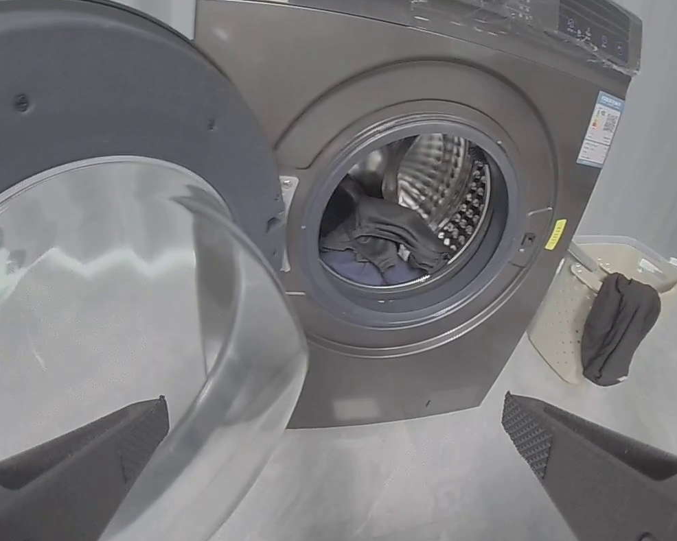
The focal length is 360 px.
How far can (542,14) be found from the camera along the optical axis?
31.6cm

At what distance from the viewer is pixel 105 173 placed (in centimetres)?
16.7

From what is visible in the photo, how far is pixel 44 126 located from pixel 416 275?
57.5cm

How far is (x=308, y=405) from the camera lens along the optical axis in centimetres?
64.9

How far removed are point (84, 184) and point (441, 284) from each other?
0.54 meters

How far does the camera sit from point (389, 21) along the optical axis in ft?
1.01

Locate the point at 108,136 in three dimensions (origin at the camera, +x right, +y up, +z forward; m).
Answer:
(-0.122, 0.068, 0.158)

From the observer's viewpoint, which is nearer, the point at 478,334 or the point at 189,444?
the point at 189,444

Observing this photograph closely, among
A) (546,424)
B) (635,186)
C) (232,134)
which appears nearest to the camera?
(546,424)

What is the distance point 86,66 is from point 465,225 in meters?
0.59

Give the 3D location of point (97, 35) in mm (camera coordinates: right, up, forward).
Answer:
(-115, 108, 125)

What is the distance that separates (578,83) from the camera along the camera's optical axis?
1.247ft

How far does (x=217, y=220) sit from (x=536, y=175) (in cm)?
44.0

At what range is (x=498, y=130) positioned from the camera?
0.41m

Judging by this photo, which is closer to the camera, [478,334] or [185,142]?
[185,142]

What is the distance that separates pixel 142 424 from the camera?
3.55 inches

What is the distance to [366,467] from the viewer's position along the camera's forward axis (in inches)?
26.10

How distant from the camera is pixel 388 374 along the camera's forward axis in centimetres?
63.4

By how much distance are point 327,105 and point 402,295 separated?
0.35 m

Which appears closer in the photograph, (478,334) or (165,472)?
(165,472)

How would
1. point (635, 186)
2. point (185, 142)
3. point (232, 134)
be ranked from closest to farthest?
point (185, 142) < point (232, 134) < point (635, 186)

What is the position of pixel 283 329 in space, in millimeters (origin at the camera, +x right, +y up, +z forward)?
(-46, -50, 299)

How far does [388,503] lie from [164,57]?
733 millimetres
